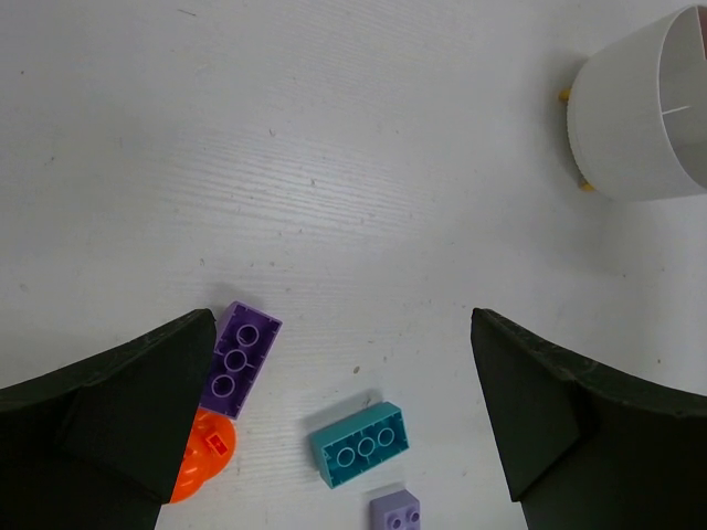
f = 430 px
With the teal brick at (359, 444) and the long purple brick at (239, 359) compared, the object at the greater distance from the fingertips is the teal brick.
Increasing the gripper's distance from the small purple brick at (394, 513) requires a lateral move to the left.
The vertical direction in the picture that takes the long purple brick at (239, 359) to the small purple brick at (394, 513) is down.
